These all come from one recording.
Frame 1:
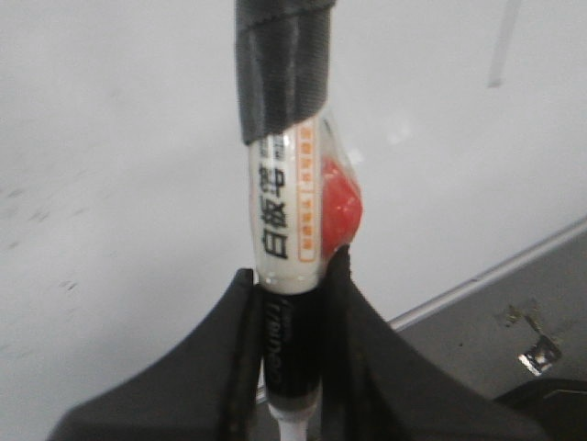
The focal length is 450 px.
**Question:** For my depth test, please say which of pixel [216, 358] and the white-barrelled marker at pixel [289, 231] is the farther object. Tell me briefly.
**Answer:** The white-barrelled marker at pixel [289, 231], I'd say.

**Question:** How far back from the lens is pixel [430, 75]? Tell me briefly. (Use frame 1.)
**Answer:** Roughly 10.6 inches from the viewpoint.

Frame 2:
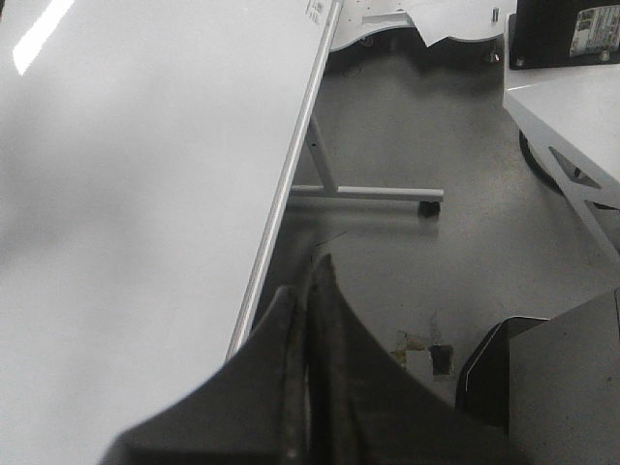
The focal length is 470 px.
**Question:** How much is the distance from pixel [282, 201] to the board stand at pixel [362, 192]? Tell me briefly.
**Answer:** roughly 30.3 inches

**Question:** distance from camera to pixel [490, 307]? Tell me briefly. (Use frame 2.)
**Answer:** It's roughly 44.8 inches from the lens.

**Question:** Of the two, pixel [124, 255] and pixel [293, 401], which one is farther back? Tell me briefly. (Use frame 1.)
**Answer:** Pixel [124, 255] is farther.

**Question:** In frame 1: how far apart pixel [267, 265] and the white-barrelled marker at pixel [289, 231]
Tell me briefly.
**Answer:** Somewhere around 0.4 inches.

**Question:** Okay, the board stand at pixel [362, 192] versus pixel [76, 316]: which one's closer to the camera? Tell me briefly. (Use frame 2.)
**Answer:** Pretty sure it's pixel [76, 316].

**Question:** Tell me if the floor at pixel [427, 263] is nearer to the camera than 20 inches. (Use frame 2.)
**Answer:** No

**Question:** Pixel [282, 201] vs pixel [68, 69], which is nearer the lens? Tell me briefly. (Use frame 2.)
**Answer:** The nearer one is pixel [68, 69].

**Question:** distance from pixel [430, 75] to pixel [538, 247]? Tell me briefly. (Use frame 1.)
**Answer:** About 8.0 inches, straight-line.

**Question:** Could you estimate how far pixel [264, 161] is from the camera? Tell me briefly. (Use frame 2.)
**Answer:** Close to 20.7 inches.

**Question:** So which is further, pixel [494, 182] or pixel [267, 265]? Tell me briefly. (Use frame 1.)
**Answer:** It's pixel [494, 182].

